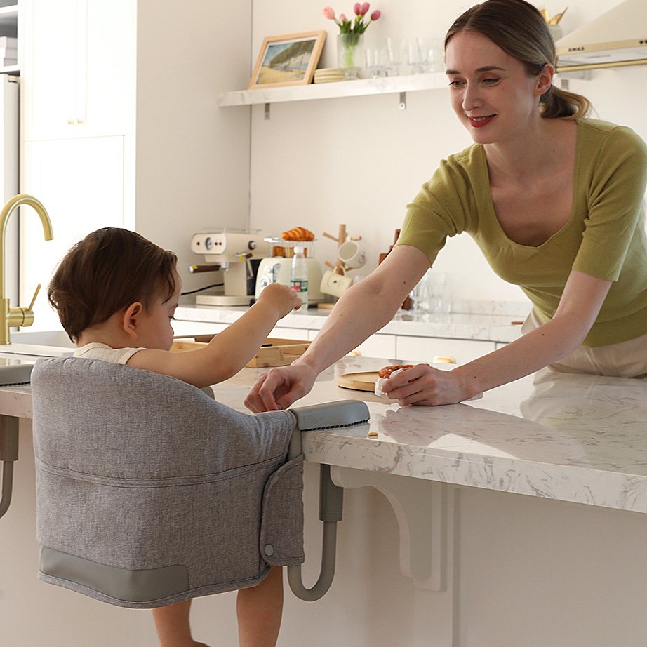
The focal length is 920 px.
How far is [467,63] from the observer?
61.2 inches

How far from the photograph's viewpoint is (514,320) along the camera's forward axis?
11.8 ft

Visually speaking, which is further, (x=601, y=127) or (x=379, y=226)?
(x=379, y=226)

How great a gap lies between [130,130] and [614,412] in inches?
121

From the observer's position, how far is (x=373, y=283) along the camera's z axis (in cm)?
166

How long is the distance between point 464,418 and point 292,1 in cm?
354

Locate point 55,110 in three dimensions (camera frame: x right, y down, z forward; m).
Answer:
(-1.23, -0.98, 4.24)

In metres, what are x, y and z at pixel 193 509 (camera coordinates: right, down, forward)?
(-0.16, 0.23, 1.13)

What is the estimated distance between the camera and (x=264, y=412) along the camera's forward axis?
3.97 ft

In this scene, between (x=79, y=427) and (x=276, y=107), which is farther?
(x=276, y=107)

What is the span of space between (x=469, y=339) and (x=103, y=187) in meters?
1.87

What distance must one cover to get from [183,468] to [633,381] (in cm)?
103

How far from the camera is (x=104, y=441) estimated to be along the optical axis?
115cm

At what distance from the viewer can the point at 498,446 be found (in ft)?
3.65

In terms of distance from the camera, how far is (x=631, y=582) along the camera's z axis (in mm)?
1244

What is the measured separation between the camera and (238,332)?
1.33 m

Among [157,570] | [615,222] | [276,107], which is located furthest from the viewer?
[276,107]

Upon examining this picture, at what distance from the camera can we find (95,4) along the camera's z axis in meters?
4.08

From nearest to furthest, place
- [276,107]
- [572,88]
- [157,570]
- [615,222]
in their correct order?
1. [157,570]
2. [615,222]
3. [572,88]
4. [276,107]

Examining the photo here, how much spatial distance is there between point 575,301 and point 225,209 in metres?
3.19

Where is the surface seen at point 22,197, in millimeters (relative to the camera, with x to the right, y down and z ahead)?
(-713, -299, 2177)

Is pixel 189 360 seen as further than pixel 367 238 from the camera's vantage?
No

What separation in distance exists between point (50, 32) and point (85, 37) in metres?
0.22
